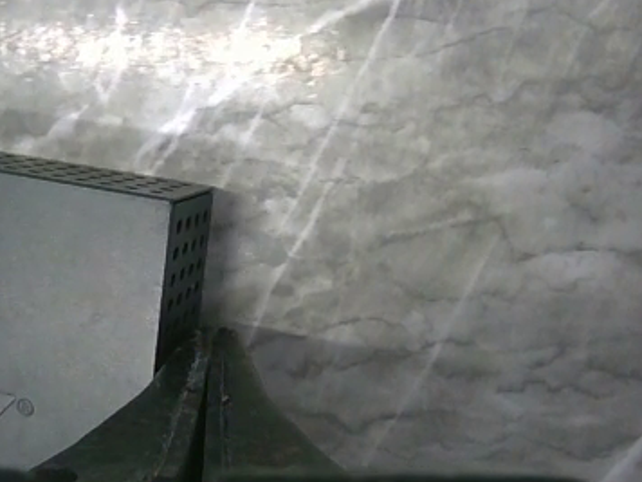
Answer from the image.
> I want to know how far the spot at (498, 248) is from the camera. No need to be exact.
Roughly 14 cm from the viewpoint.
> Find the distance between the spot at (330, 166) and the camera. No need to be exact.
Maybe 14 cm.
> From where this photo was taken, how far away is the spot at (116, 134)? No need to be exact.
Approximately 15 cm.
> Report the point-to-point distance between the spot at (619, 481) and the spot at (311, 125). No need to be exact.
Looks like 9 cm.
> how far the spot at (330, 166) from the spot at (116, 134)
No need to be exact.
The distance is about 5 cm.
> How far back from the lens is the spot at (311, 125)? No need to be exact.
The depth is 14 cm.
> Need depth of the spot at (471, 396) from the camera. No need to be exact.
14 cm, roughly.
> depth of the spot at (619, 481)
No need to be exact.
Depth: 14 cm.
